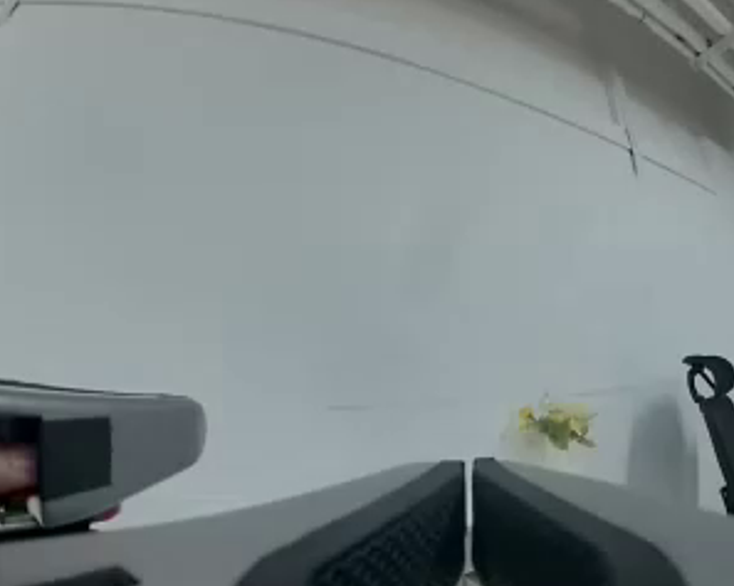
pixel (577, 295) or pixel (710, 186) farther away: pixel (710, 186)
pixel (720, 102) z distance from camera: 179.0 centimeters
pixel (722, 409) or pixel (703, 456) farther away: pixel (703, 456)
